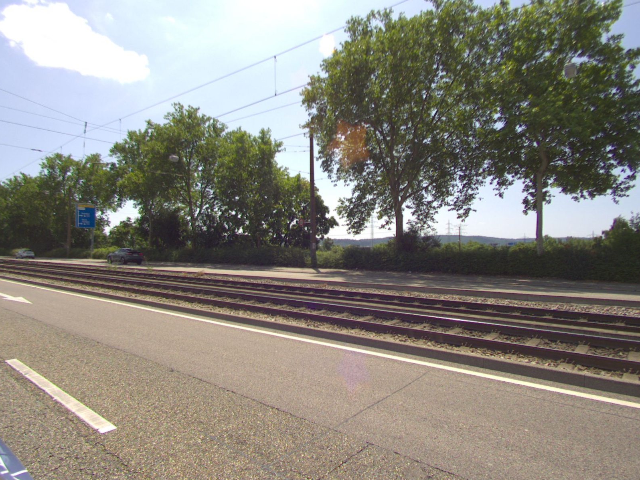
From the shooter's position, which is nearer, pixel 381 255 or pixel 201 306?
pixel 201 306

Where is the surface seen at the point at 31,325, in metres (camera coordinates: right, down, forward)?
(-5.50, 1.59, 7.42)

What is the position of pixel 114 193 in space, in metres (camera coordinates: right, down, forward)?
(-25.04, -5.46, 47.68)

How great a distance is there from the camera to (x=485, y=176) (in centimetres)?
2481

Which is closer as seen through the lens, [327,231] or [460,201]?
[460,201]

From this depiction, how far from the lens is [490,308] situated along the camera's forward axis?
10566 mm

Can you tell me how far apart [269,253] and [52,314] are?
26.7 meters

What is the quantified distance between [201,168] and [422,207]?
30.5 metres

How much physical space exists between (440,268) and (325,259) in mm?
9188

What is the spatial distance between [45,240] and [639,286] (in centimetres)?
8251

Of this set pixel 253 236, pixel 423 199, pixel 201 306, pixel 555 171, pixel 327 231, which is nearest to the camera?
pixel 201 306

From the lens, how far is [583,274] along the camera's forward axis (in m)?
21.2

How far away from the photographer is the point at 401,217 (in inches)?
1152

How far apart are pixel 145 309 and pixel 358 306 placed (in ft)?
17.1

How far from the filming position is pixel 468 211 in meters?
27.0

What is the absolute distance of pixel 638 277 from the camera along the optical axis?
2003cm

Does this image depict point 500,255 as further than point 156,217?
No

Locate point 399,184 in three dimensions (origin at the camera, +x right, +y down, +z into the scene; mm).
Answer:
(6017, -4104, 30642)

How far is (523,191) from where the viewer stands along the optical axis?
27.3 m

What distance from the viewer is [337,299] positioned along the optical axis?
11.7 m

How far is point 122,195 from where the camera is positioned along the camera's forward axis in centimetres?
4605

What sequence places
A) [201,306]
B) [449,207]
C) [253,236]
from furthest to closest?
1. [253,236]
2. [449,207]
3. [201,306]

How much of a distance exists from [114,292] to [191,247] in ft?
103
